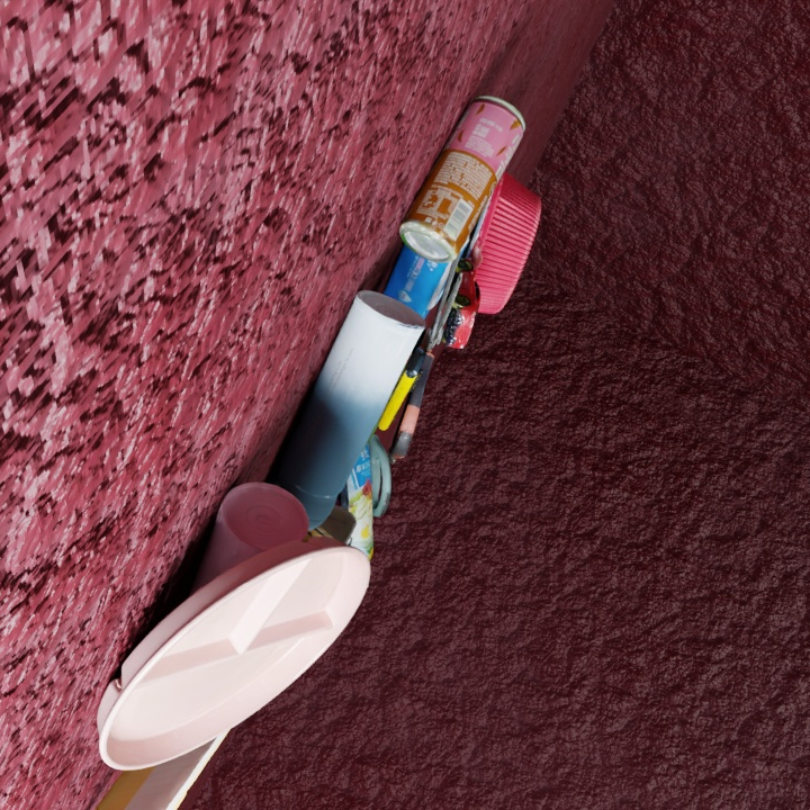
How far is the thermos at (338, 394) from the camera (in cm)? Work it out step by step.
Opposite edges: (396, 299), (297, 499)
Actual span parallel to the image plane ≈ 19.3 cm
Apparent span = √((396 − 297)² + (499 − 299)²) = 223 px
Focal length ≈ 1030 px
Distance = focal length × actual span / apparent span = 1030 × 19.3 / 223 = 89.1 cm
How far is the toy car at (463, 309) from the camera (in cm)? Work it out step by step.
Opposite edges: (469, 259), (448, 347)
Actual span parallel to the image plane ≈ 8.8 cm
Apparent span = √((469 − 448)² + (347 − 259)²) = 90 px
Distance = focal length × actual span / apparent span = 1030 × 8.8 / 90 = 100.7 cm
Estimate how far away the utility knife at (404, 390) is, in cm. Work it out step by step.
Opposite edges: (424, 348), (380, 431)
Actual span parallel to the image plane ≈ 8.5 cm
Apparent span = √((424 − 380)² + (431 − 348)²) = 94 px
Distance = focal length × actual span / apparent span = 1030 × 8.5 / 94 = 93.1 cm
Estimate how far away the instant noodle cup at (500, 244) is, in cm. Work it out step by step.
Opposite edges: (524, 186), (479, 312)
Actual span parallel to the image plane ≈ 14.4 cm
Apparent span = √((524 − 479)² + (312 − 186)²) = 134 px
Distance = focal length × actual span / apparent span = 1030 × 14.4 / 134 = 110.7 cm
